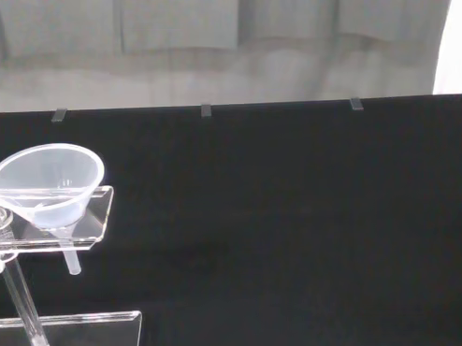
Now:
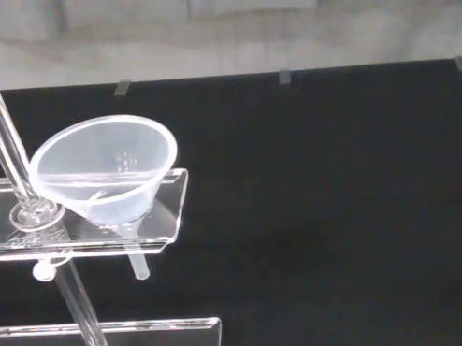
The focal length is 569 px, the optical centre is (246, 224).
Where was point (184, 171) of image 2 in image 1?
[110, 188]
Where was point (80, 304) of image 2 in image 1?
[22, 297]
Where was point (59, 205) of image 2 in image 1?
[8, 212]
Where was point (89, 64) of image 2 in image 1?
[28, 90]
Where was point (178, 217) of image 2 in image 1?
[104, 223]
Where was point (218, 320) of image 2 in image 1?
[139, 313]
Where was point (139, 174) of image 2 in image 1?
[73, 190]
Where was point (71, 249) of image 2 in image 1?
[17, 246]
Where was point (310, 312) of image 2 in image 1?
[216, 306]
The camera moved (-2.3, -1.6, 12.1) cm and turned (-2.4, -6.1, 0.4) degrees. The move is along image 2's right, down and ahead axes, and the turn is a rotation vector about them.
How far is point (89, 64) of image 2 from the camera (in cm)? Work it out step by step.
Match in image 1: (28, 90)
Lens distortion: small
Corrected for the turn = (28, 90) rotated by (2.4, 6.1, -0.4) degrees = (92, 71)
Disparity in y = 71 - 64 = 7 px, too small to triangulate
Depth by eye ≈ 123.5 cm
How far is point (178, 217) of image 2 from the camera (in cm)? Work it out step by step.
Match in image 1: (104, 223)
Lens distortion: small
Corrected for the turn = (104, 223) rotated by (2.4, 6.1, -0.4) degrees = (167, 200)
Disparity in y = 200 - 217 = -17 px
Pixels from centre = 200 - 224 = -24 px
Depth = (focal length · move down - pixels from centre · move ahead) / disparity = (569 · (-1.6) - (-24) · 12.1) / (-17) = (-910.4 - (-290.4)) / (-17) = -620 / (-17) = 36.5 cm
